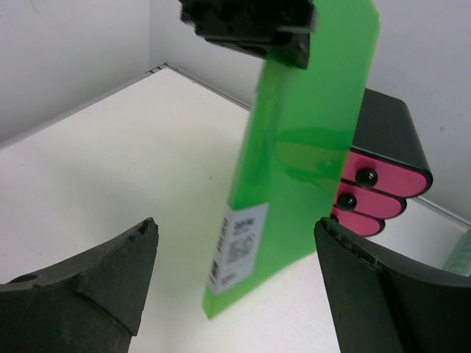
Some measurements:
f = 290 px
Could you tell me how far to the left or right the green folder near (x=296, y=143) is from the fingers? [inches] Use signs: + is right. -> 2.1
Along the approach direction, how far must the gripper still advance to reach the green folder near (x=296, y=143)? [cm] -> 11.3
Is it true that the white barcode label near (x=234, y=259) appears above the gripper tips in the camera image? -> no
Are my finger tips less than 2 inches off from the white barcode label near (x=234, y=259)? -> no
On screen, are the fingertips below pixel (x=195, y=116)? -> yes
